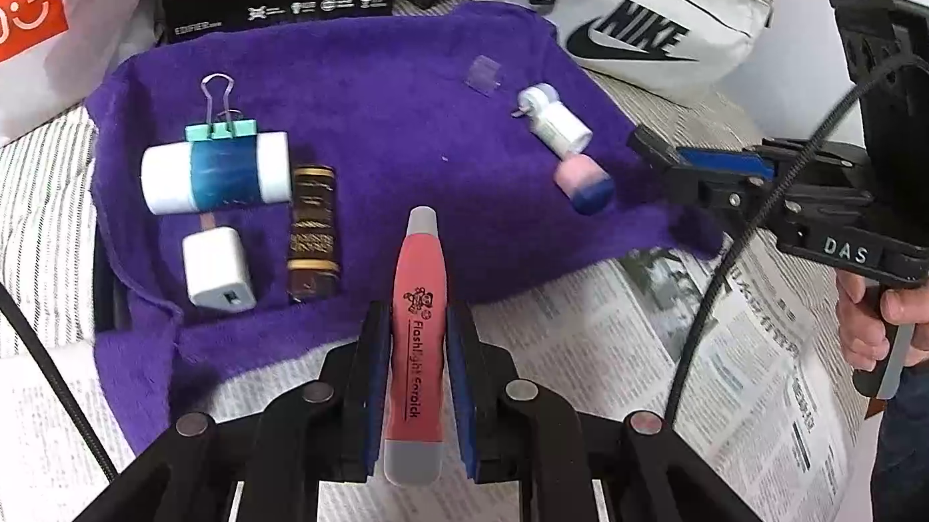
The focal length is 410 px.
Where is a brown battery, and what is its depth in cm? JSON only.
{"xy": [312, 238], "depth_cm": 18.8}
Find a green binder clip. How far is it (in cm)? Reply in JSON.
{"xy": [220, 126], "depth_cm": 20.7}
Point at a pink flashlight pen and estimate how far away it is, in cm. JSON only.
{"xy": [420, 332], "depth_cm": 11.6}
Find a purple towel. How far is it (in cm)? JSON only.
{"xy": [396, 106], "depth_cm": 27.1}
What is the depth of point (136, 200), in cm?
17.6
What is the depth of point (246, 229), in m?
0.195
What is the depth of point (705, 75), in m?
0.337
